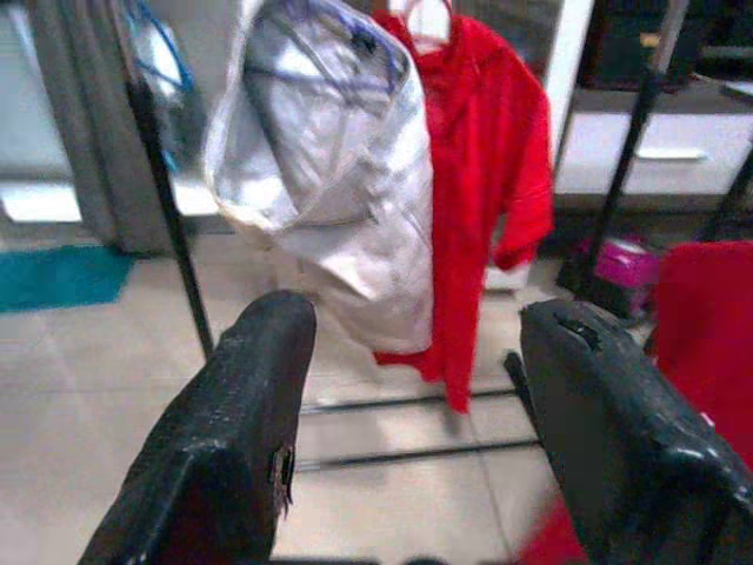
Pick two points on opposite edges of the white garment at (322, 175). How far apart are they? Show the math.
Actual size ≈ 27.4 cm
Edges: (207, 177), (431, 175)
Apparent size = sqrt((431 - 207)^2 + (177 - 175)^2) = 224 px
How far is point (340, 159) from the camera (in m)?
0.63
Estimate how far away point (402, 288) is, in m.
0.65
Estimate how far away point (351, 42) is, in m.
0.54
